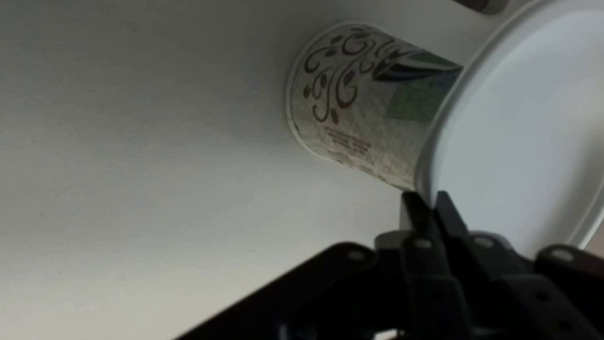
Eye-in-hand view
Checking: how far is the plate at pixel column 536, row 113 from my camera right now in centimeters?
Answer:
Looks like 18.1 centimetres.
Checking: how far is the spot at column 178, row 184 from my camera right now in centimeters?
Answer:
Looks like 26.5 centimetres.
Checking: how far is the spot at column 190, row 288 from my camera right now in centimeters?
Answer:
Looks like 29.5 centimetres.
